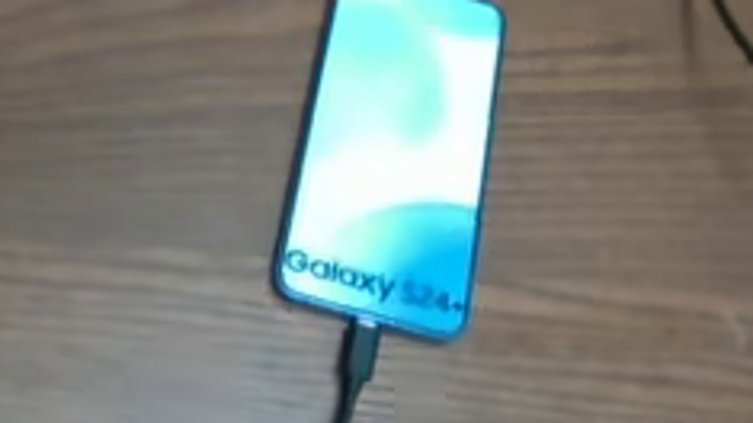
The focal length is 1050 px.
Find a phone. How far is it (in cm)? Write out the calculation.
Location: (392, 152)
Opposite edges: (305, 132), (484, 168)
Size in pixels = √((484 - 305)² + (168 - 132)²) = 183 px
True size ≈ 7.4 cm
Depth = focal length · true size / size in pixels = 1050 · 7.4 / 183 = 42.5 cm
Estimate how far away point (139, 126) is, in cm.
40.1
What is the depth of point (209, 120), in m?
0.409
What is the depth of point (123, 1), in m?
0.421
